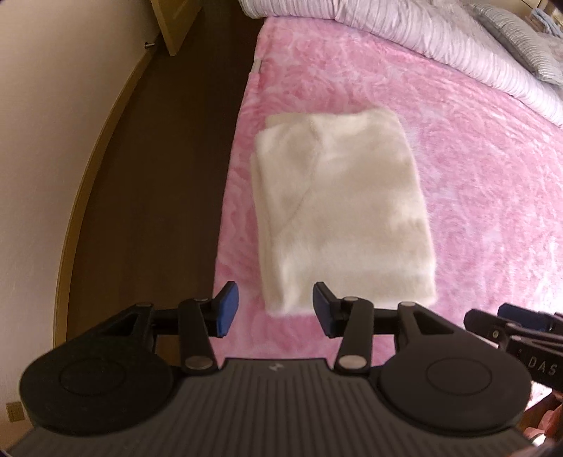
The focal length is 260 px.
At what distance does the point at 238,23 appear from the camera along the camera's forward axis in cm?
154.6

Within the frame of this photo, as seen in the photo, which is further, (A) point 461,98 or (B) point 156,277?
(B) point 156,277

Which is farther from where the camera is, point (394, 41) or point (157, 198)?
point (157, 198)

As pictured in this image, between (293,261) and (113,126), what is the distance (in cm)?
137.1

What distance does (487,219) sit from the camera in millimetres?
377

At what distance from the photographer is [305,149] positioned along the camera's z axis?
13.36 inches

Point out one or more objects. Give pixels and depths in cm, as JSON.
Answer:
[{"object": "striped lilac duvet", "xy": [422, 31], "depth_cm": 45.7}, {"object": "fluffy cream-white garment", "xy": [337, 207], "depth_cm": 30.8}, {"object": "pink rose-patterned bed cover", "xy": [474, 175], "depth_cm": 41.0}]

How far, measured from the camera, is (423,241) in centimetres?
30.2

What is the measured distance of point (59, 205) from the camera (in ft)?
2.691

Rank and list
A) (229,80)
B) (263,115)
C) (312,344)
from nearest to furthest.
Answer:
1. (312,344)
2. (263,115)
3. (229,80)

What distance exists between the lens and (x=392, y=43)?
0.531m

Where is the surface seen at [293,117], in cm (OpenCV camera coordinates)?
(2.8, -16.2, 36.9)

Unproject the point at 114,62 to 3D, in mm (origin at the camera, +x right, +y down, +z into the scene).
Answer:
(-883, -898, 1031)

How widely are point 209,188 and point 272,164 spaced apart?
0.775 meters

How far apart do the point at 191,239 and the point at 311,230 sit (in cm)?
78.2

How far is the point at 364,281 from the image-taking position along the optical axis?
0.280 m

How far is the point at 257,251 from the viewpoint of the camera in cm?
34.4

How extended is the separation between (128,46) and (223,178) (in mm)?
1098
